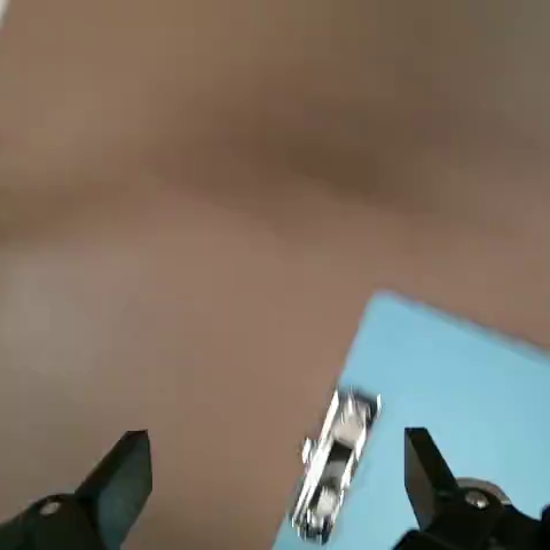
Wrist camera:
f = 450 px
Side offset from my fingertips to the clip? Reply in plain English.
Approximately 2.5 cm right.
What's the along-axis gap between the gripper tips and the clip? Reply in plain English.
11.6 cm ahead.
My camera shows the clip; should I move up or down in this frame to point straight at it? Reply in plain English.
Shift down, then it points at the clip.
